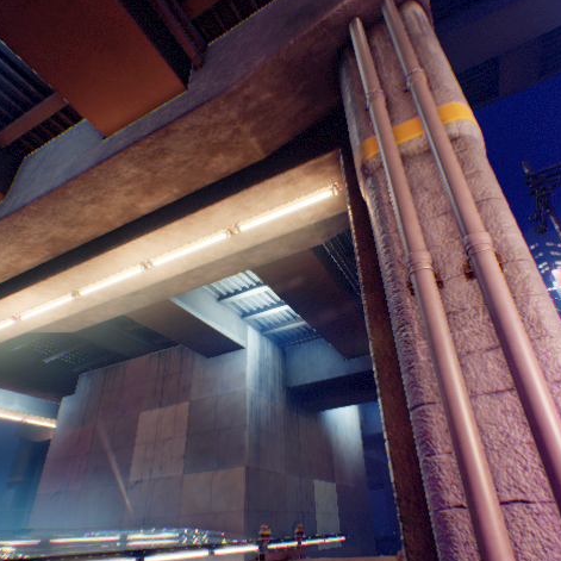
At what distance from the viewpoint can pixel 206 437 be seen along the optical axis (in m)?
15.6

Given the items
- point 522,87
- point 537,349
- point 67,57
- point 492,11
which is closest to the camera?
point 537,349

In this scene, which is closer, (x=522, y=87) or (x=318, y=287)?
(x=318, y=287)

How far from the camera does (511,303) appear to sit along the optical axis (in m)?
2.99

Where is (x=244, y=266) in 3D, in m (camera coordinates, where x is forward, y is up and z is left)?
(10.50, 0.35, 0.95)

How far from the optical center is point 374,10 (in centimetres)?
623

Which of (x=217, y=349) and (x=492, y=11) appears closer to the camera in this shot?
(x=217, y=349)

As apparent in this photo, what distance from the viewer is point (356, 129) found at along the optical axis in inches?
211

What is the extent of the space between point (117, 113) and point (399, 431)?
7.58 meters

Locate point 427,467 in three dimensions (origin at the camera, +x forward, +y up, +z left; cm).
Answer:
(304, -157, -123)

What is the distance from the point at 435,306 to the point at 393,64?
13.3 ft

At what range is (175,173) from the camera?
7.89 meters

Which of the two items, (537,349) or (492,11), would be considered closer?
(537,349)

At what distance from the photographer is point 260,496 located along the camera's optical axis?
14.4m

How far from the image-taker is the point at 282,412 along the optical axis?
1794cm

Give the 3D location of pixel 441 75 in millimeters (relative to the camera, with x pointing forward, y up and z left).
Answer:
(5032, 2651, -2107)

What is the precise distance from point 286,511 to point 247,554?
3.26m

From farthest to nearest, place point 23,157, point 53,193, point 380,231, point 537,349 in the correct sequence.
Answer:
point 23,157 → point 53,193 → point 380,231 → point 537,349

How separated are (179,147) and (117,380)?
16.3 metres

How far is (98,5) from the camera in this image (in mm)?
6285

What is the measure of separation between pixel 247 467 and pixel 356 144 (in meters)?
12.9

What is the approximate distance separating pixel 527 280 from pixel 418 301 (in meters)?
1.00

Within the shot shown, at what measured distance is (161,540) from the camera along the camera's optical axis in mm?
11614
